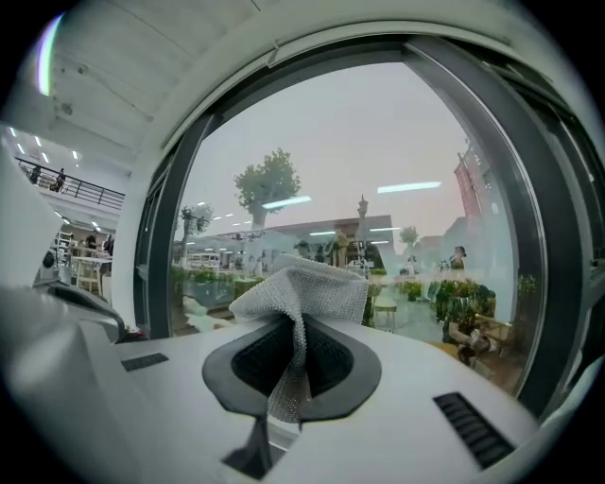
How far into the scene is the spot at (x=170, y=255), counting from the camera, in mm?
Roughly 704 millimetres
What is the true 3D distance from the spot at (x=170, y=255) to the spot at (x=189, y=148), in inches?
Roughly 31.1 inches
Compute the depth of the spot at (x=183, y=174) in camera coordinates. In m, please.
Roughly 0.777 metres
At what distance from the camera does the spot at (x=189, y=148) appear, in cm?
Roughly 79.1 centimetres
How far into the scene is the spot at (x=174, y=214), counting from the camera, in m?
Roughly 0.733 metres
